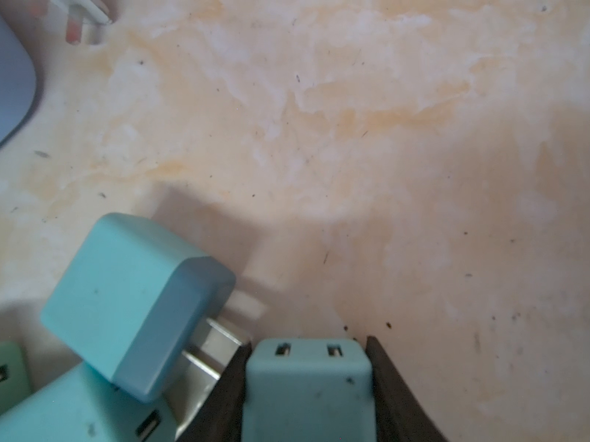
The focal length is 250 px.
Operator: please estimate depth for the surface at (x=581, y=132)
Tell me briefly.
Robot: Its depth is about 0.100 m.
Operator: please estimate depth for the teal plug at pixel (x=308, y=386)
Tell me briefly.
Robot: Its depth is about 0.074 m.
Operator: please estimate depth for the surface at (x=232, y=194)
Tell me briefly.
Robot: Its depth is about 0.106 m.
Operator: please estimate depth for the surface at (x=504, y=118)
Tell me briefly.
Robot: Its depth is about 0.102 m.
Operator: please estimate depth for the surface at (x=217, y=237)
Tell me briefly.
Robot: Its depth is about 0.105 m.
Operator: please estimate depth for the surface at (x=307, y=219)
Tell me briefly.
Robot: Its depth is about 0.104 m.
Operator: Estimate how far from the lens the surface at (x=461, y=369) is. Tell me briefly.
Robot: The camera is 0.095 m from the surface at (x=461, y=369).
Operator: How long would a straight line from the surface at (x=217, y=237) to the teal plug at pixel (x=308, y=386) be? Tell me briefly.
Robot: ~0.062 m
